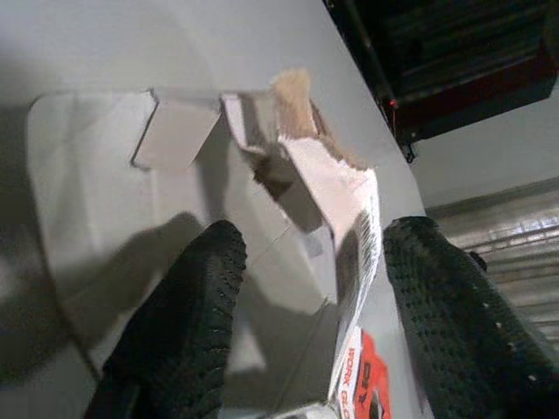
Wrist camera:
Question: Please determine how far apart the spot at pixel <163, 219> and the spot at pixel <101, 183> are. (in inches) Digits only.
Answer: 0.9

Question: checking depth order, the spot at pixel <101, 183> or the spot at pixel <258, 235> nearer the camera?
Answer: spot at pixel <101, 183>

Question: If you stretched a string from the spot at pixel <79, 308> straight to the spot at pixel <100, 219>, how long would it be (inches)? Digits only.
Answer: 0.9

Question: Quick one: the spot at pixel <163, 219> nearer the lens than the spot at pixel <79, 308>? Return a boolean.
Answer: false

